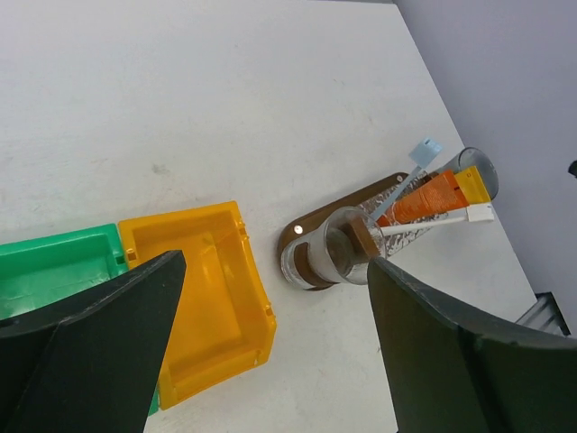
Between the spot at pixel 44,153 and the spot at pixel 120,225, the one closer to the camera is the spot at pixel 120,225.
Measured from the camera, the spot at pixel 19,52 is 0.396 metres away.
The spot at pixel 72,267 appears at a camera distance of 0.360 metres.
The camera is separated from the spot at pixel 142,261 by 0.388 metres.
